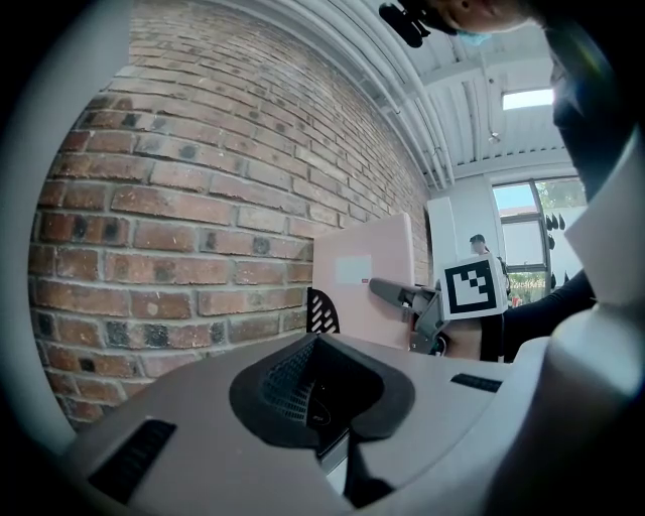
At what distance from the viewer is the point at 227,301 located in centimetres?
26.4

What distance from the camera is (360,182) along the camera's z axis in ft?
2.04

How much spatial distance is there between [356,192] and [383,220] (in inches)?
14.86

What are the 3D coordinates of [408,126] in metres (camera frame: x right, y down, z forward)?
(0.927, -1.395, 1.182)

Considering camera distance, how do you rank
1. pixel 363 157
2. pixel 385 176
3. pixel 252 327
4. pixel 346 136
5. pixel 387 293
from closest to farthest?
pixel 387 293
pixel 252 327
pixel 346 136
pixel 363 157
pixel 385 176

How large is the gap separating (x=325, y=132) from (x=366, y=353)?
0.68 metres

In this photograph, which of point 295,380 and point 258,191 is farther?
point 258,191

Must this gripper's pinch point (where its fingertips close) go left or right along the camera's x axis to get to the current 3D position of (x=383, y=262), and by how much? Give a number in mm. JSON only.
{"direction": "right", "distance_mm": 104}

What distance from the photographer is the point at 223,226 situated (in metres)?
0.27

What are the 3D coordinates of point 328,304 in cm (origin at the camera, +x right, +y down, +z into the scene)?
(1.6, 11.1, 34.7)

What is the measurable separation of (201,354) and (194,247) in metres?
0.20

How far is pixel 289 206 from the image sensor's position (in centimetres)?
37.4

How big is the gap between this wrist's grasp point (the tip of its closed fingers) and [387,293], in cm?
14.8

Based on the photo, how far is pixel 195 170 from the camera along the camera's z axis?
0.23 meters

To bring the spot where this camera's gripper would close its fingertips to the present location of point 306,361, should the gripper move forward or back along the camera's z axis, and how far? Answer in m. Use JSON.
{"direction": "back", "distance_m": 0.020}

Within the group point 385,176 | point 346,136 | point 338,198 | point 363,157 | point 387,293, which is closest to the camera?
point 387,293

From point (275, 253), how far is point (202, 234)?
0.16 meters

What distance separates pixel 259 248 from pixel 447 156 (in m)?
2.53

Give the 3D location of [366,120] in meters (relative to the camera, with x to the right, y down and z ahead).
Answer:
(0.299, -0.912, 0.784)

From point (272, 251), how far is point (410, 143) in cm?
216.1

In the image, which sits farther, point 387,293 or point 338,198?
point 338,198

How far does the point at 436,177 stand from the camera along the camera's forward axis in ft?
6.63

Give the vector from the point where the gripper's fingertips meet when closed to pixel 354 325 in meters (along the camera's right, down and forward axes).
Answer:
(0.058, 0.081, 0.176)

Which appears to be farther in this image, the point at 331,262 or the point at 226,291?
the point at 331,262

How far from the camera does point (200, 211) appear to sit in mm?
236

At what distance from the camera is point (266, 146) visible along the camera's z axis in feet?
1.08

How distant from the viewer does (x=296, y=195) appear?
1.280 ft
